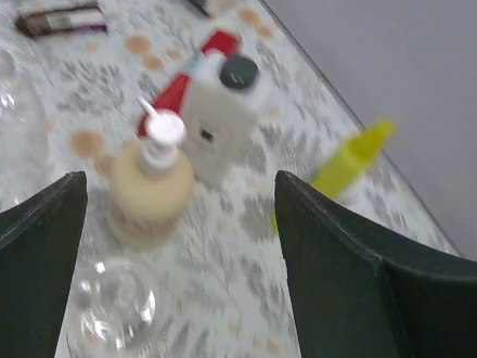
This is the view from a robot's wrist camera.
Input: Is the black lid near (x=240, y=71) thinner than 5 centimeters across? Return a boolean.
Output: True
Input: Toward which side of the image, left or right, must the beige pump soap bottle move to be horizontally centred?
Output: Right
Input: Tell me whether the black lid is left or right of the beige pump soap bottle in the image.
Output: Right
